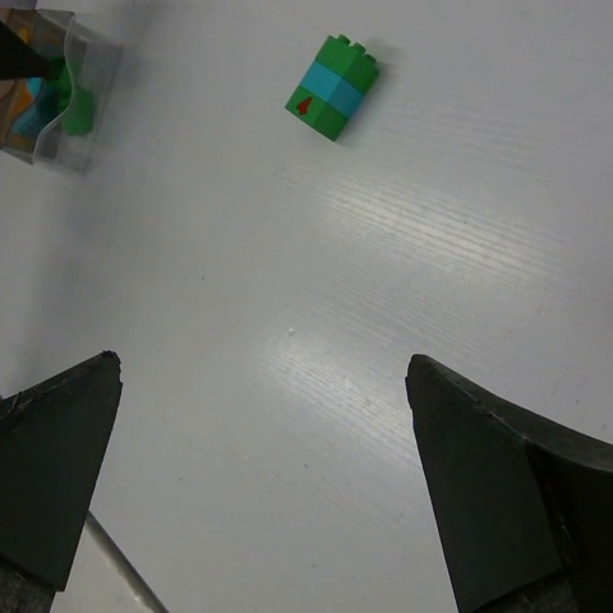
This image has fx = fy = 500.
Question: Hey, is the hand aimed at the green lego brick at x=344, y=58 to within about 31 mm? True or false?
Answer: false

Question: From the camera, how far is the green square brick at x=316, y=114?
Answer: approx. 347 mm

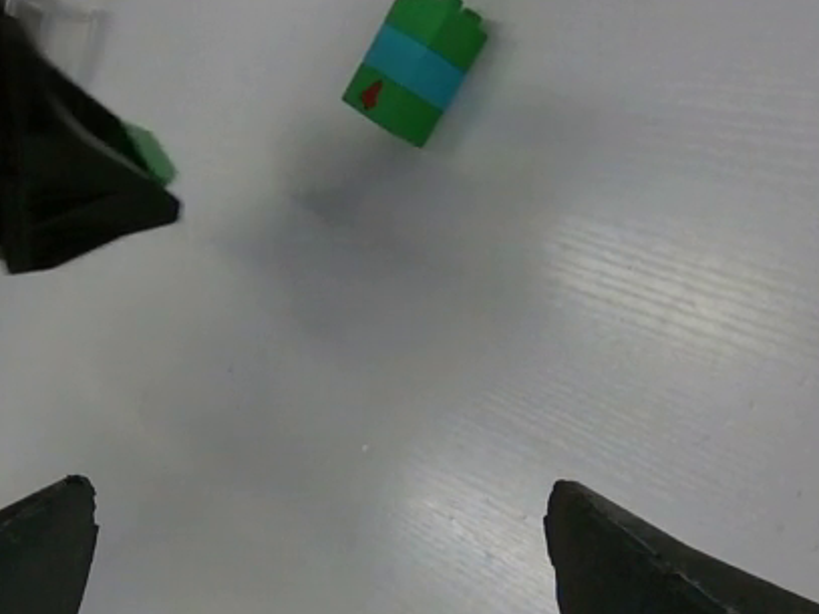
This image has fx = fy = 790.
Question: From the camera, how far is the green lego brick at x=399, y=111?
Answer: approx. 350 mm

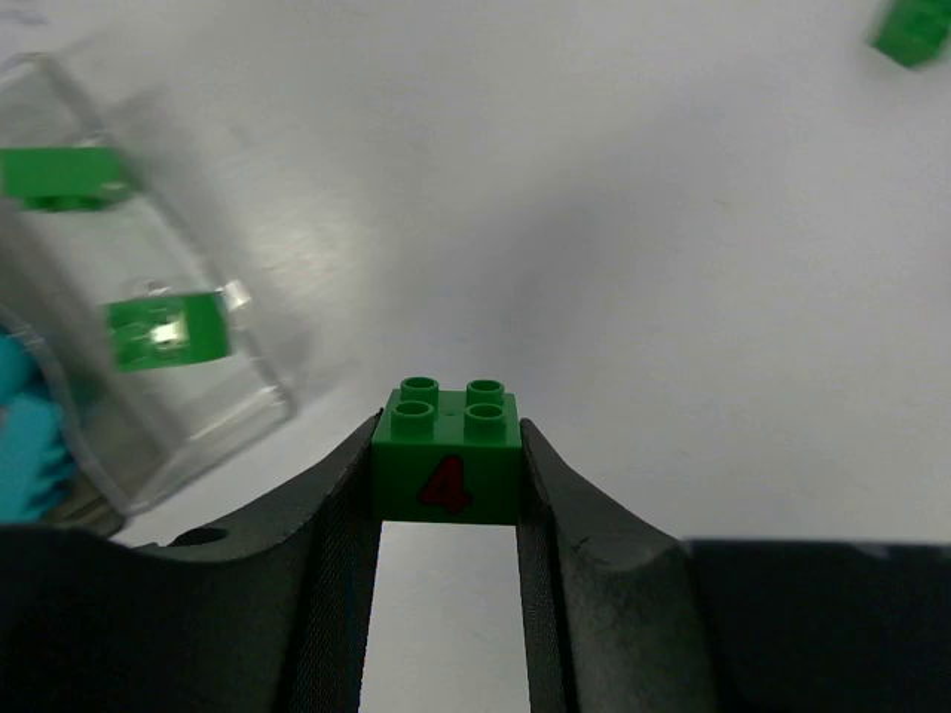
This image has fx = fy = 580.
Question: From the camera, how far is the block at x=916, y=25?
Answer: approx. 297 mm

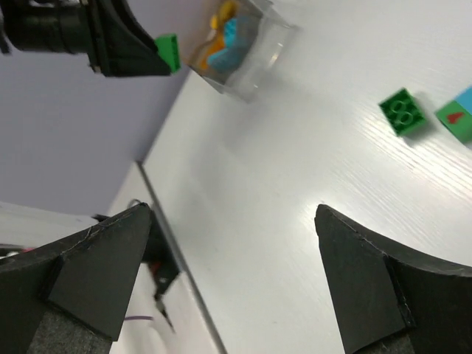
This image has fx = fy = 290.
Question: From the camera, how far is the green lego brick at x=405, y=117?
Answer: approx. 311 mm

